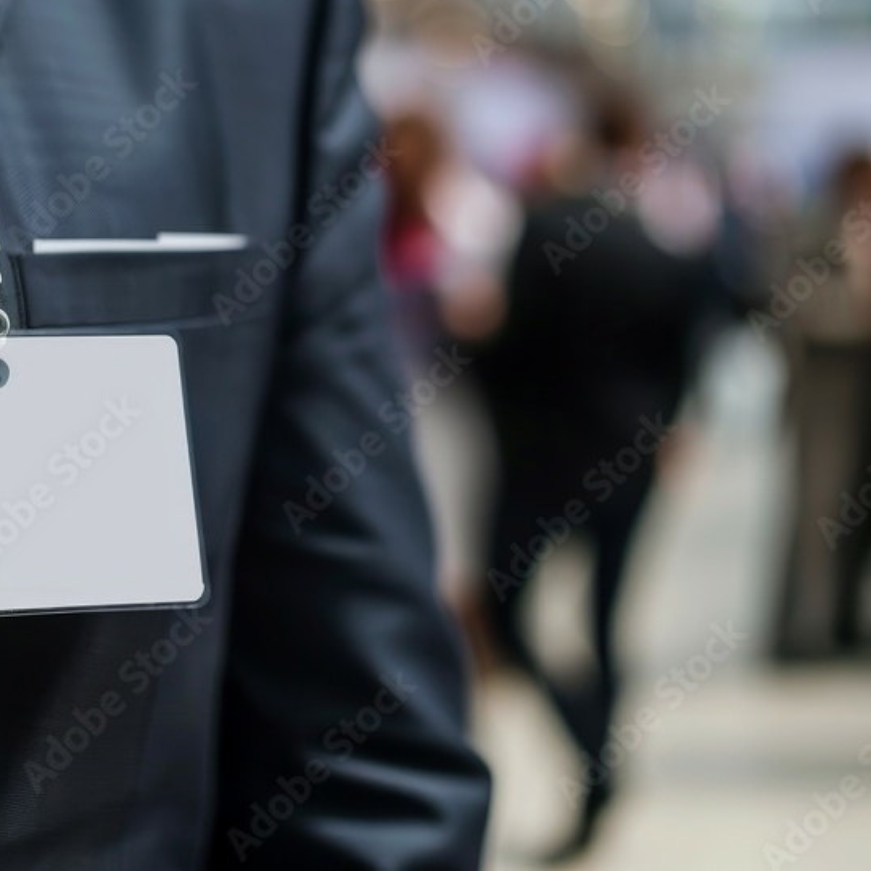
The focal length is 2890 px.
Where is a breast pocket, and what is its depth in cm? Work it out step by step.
Location: (147, 287)
Opposite edges: (21, 290), (279, 287)
Apparent size = sqrt((279 - 21)^2 + (290 - 287)^2) = 258 px
True size: about 7.4 cm
Depth = focal length * true size / apparent size = 2890 * 7.4 / 258 = 82.9 cm
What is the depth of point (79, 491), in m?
0.777
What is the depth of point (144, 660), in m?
0.816
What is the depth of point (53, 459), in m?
0.775
